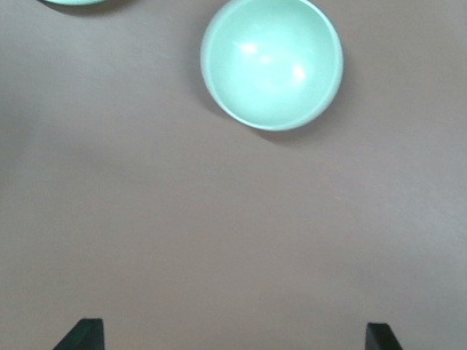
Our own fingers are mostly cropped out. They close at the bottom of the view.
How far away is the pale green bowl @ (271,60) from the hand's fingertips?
371 millimetres
